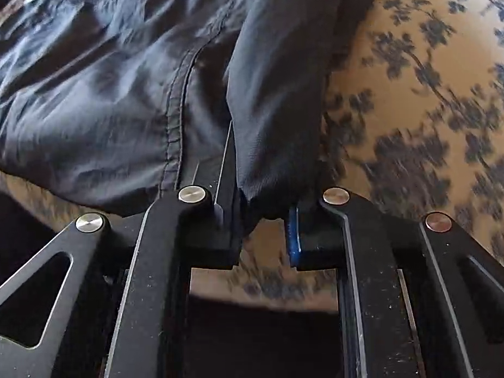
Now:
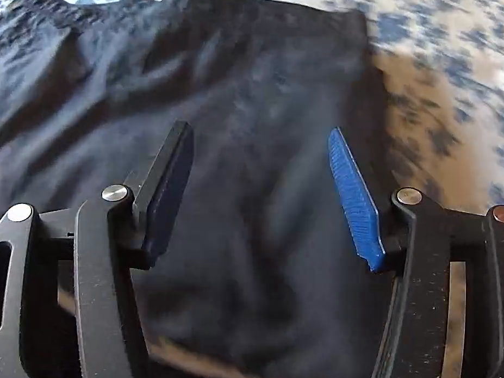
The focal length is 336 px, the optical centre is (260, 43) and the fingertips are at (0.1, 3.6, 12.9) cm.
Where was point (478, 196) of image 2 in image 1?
[479, 75]
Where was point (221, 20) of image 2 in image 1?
out of view
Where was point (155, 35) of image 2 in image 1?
out of view
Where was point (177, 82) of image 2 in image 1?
[174, 15]
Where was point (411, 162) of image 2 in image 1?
[404, 52]
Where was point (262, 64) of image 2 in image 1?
out of view
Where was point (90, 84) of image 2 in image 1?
[104, 38]
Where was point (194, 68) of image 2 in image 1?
[188, 0]
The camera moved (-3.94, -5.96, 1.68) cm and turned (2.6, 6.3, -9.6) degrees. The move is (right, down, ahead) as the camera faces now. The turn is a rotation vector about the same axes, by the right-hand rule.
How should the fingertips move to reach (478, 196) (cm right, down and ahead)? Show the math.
Match in image 1: (479, 75)
Lens distortion: too large to triangulate
Estimated depth ≈ 19.3 cm
Right of the camera ≈ 16.3 cm
Down from the camera ≈ 11.5 cm
From the fingertips = (right, down, depth) - fingertips = (16.3, 11.5, 19.3) - (0.1, 3.6, 12.9) = (16.2, 7.9, 6.4) cm
Between the fingers? no
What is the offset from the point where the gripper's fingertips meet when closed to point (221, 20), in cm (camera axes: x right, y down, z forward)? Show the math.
Match in image 1: out of view, so can't triangulate
Estimated depth ≈ 34.1 cm
Right of the camera = (x - centre x) * depth / focal length = (221 - 260) * 34.1 / 336 = -4.0 cm
Down from the camera = (y - centre y) * depth / focal length = (20 - 43) * 34.1 / 336 = -2.3 cm
From the fingertips = (right, down, depth) - fingertips = (-4.0, -2.3, 34.1) - (0.1, 3.6, 12.9) = (-4.1, -5.9, 21.2) cm
Between the fingers? no
